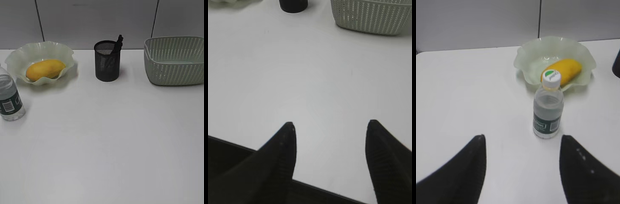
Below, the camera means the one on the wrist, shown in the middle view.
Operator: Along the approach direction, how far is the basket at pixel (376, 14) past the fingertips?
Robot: 0.392 metres
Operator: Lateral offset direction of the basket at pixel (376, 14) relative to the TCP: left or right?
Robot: right
